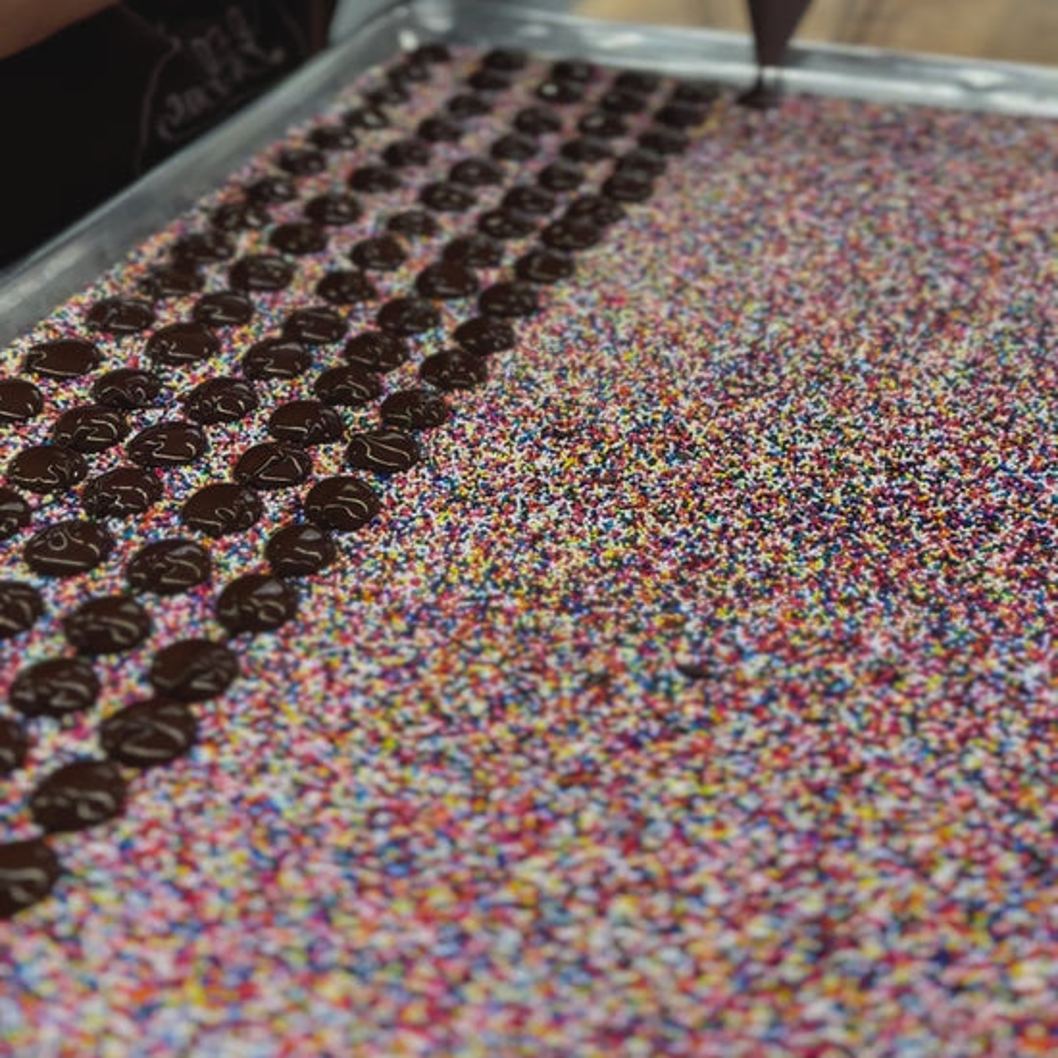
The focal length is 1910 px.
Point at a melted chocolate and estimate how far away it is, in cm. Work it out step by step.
Position in the image: (77, 797)
Opposite edges: (31, 812), (124, 780)
Size in the image = sqrt((124 - 31)**2 + (812 - 780)**2) = 98 px
Actual size ~ 2.4 cm
Depth = focal length * actual size / size in the image = 1910 * 2.4 / 98 = 46.8 cm
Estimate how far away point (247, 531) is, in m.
0.553
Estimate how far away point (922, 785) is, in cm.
47.5
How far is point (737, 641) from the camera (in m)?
0.516
